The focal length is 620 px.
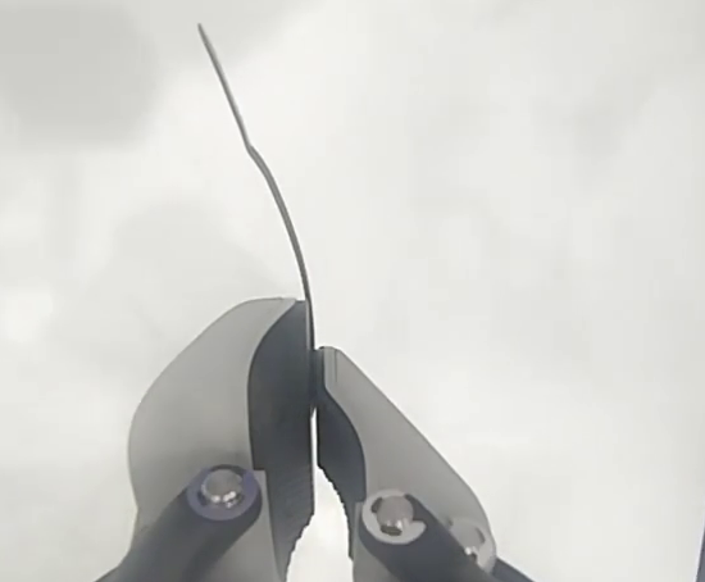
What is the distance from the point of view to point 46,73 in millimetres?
189

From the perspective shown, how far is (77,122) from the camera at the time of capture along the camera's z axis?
19.2cm

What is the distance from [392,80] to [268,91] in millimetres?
45

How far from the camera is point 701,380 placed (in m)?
0.276

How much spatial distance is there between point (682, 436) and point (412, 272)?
0.497ft

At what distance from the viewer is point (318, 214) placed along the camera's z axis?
217 millimetres

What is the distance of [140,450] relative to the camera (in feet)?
0.301

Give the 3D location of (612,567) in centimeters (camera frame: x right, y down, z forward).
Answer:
(11.5, 12.2, 26.2)

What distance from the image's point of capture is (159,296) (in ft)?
0.657

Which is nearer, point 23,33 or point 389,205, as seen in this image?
point 23,33

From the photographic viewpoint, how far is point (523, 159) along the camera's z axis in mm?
244

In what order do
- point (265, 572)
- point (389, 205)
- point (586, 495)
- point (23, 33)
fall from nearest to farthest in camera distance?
point (265, 572)
point (23, 33)
point (389, 205)
point (586, 495)

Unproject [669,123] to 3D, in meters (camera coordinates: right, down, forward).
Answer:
(0.132, -0.069, 0.267)

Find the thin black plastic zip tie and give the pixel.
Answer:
(276, 198)

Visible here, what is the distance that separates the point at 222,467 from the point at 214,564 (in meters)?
0.015

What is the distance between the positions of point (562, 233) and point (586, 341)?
0.149 ft

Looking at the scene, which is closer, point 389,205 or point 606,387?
point 389,205

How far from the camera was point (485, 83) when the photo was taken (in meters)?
0.238
